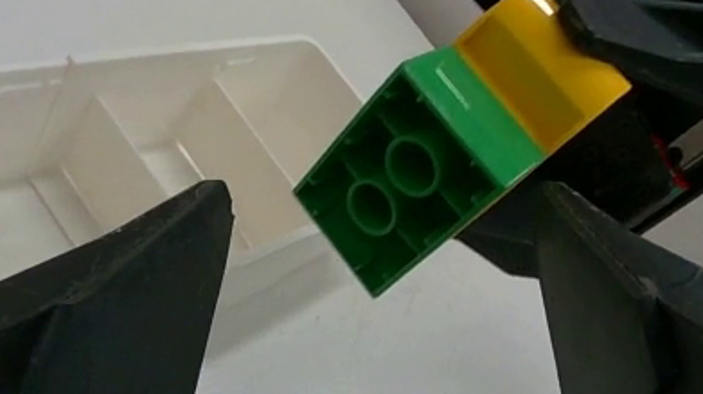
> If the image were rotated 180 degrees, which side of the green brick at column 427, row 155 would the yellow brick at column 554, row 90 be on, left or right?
Left
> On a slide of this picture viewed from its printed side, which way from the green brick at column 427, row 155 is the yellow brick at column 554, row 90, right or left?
Right
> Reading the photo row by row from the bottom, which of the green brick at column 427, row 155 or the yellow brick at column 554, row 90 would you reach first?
The green brick
